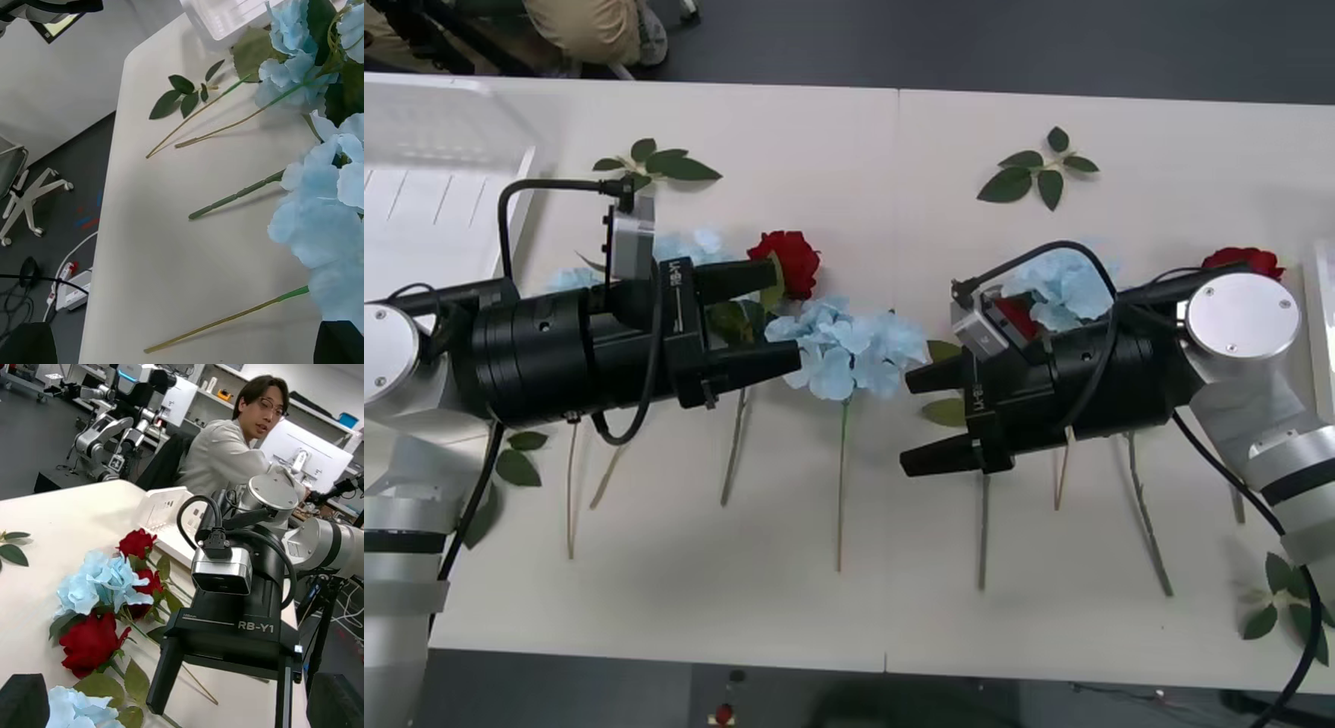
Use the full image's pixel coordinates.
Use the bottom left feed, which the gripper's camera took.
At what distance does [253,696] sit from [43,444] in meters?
3.676

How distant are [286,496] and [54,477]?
2225 mm

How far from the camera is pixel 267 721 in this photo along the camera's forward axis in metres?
0.463

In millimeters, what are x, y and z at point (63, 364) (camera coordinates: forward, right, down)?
(5918, -2445, -3735)

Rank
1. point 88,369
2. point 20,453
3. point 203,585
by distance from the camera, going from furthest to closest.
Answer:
point 88,369 > point 20,453 > point 203,585

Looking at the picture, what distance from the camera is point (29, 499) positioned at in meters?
0.684

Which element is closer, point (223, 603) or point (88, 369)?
point (223, 603)

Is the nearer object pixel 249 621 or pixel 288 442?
pixel 249 621

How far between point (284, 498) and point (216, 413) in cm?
573.4

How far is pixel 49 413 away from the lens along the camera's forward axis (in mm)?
4705

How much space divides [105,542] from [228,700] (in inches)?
16.32

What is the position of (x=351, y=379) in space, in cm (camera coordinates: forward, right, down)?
(472.2, 277.0, -272.6)

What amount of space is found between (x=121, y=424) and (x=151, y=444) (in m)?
3.791

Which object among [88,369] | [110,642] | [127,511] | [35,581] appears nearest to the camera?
[110,642]

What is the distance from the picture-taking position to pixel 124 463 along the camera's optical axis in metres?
2.022

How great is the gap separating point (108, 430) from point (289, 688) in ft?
7.085

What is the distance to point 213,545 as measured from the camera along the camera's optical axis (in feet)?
0.719

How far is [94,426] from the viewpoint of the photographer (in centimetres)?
209.4

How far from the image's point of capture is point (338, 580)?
3.813 ft

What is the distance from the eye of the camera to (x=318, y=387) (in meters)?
4.897

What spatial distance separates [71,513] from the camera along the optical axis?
726 millimetres

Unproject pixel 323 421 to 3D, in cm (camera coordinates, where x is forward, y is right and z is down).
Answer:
(491.9, 238.8, -211.1)

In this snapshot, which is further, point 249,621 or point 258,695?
point 258,695
